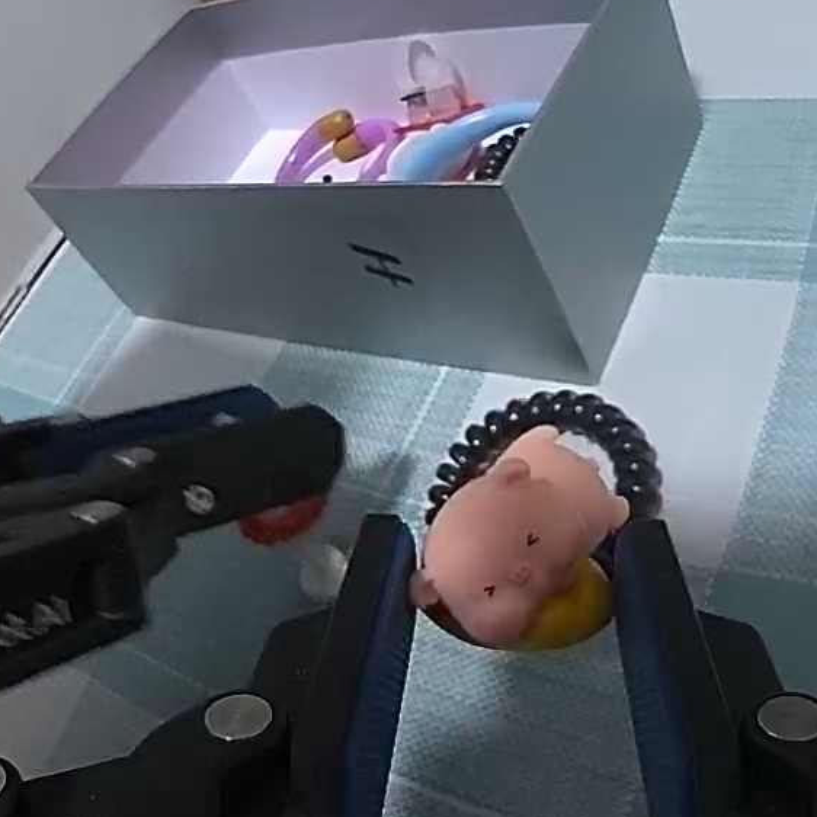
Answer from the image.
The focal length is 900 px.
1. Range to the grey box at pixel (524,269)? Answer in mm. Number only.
182
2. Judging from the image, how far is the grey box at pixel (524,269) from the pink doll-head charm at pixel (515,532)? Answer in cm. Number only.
7.8
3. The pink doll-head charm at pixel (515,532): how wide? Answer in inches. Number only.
0.8
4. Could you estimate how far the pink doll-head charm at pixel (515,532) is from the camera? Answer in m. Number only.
0.113
